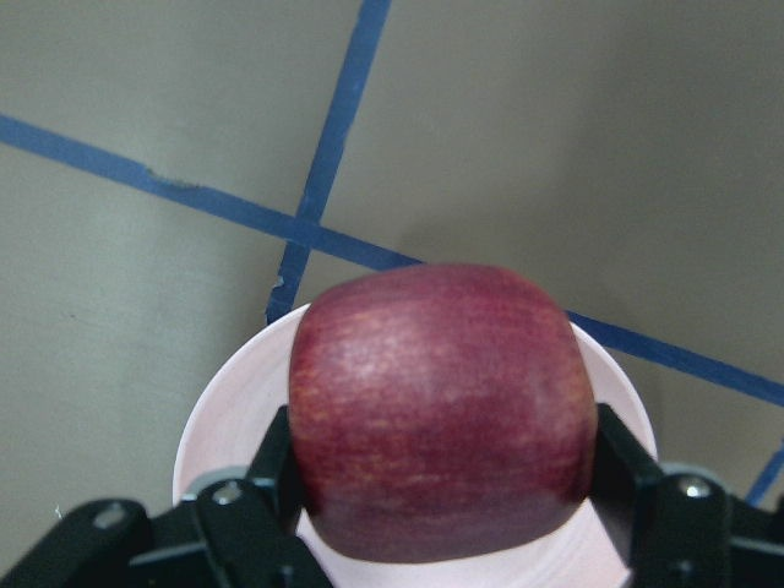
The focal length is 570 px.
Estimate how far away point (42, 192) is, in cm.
21.9
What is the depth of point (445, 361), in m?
0.126
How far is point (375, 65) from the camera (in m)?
0.211
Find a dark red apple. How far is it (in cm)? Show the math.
Pixel: (442, 409)
Endpoints: (291, 439), (589, 383)
Size in the image = sqrt((589 - 291)^2 + (439 - 383)^2) = 303 px
Real size ≈ 7.1 cm
Distance = focal length * real size / size in the image = 570 * 7.1 / 303 = 13.4 cm
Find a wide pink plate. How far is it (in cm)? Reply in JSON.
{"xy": [233, 415], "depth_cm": 22.7}
